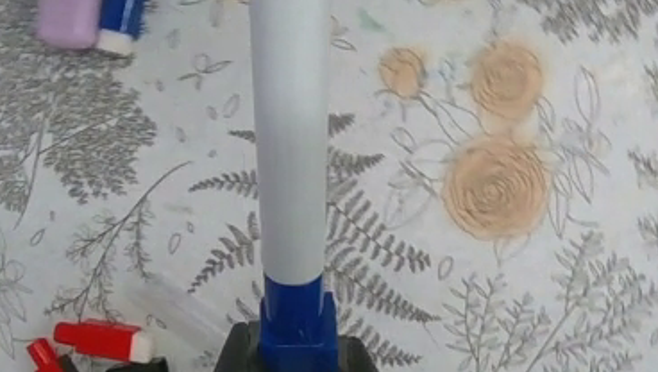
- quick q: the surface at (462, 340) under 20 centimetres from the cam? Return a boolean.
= false
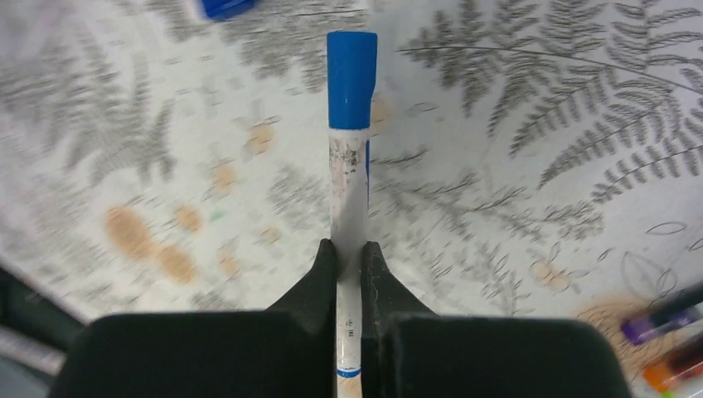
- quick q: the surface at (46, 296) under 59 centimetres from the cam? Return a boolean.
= true
